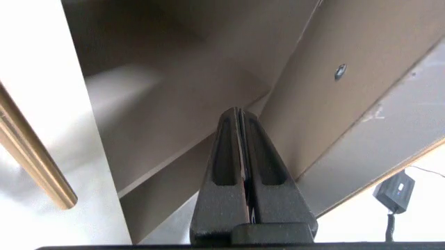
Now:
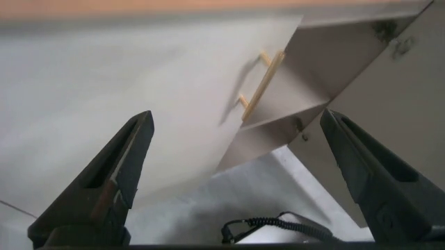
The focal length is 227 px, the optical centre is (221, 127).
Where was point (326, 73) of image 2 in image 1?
[242, 56]
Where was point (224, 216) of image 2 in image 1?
out of view
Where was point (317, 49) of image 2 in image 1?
[221, 27]
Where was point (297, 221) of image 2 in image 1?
out of view
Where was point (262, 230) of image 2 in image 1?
out of view
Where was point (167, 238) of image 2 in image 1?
out of view
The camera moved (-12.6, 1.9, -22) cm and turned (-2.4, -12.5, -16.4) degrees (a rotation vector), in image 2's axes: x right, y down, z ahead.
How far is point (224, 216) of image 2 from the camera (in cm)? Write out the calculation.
Match in image 1: out of view, so can't triangulate
Estimated depth ≈ 81.8 cm
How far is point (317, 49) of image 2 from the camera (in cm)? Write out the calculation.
Match in image 1: (221, 27)
Lens distortion: small
Corrected for the turn = (221, 27) rotated by (2.4, 12.5, 16.4) degrees = (303, 23)
Parallax in y = 23 − 49 = -26 px
Pixels from centre = 23 − 127 = -104 px
Depth = (focal length × move down − pixels from centre × move ahead) ÷ parallax = (227 × 1.9 − (-104) × (-22)) ÷ (-26) = (431.3 − 2288) ÷ (-26) = -1856.7 ÷ (-26) = 71.4 cm
